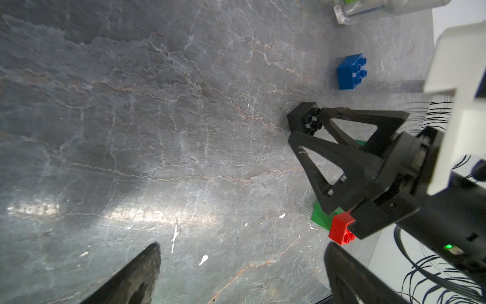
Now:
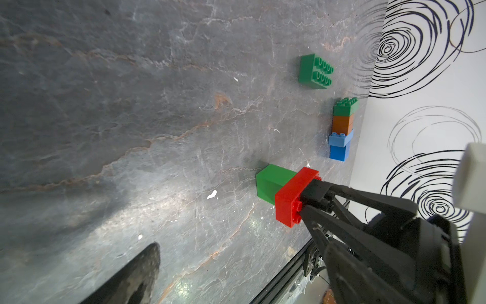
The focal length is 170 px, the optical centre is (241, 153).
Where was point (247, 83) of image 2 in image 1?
hidden
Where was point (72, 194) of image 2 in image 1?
[237, 186]
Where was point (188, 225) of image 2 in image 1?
[265, 231]
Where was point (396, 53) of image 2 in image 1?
hidden
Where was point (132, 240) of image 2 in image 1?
[242, 225]
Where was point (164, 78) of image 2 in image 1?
[287, 139]
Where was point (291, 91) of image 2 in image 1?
hidden
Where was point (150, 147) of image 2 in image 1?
[269, 174]
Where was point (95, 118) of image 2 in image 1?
[258, 153]
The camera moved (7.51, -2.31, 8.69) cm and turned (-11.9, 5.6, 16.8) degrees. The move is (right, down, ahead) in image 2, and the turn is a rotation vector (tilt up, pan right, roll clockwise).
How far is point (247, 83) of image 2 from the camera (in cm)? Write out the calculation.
Match in image 1: hidden, so can't triangulate
Depth ≈ 17.0 cm
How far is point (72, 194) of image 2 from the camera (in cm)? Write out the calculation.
Match in image 1: (237, 186)
Lens distortion: small
Without the rotation = (237, 186) rotated by (11.9, -5.6, -16.8) degrees = (225, 153)
Disparity in x = 225 - 72 = 153 px
Pixels from centre = 225 - 241 = -16 px
Depth = (focal length × move right - pixels from centre × move ahead) / disparity = (170 × 7.51 - (-16) × 8.69) / 153 = (1276.7 - (-139.04)) / 153 = 1415.74 / 153 = 9.3 cm
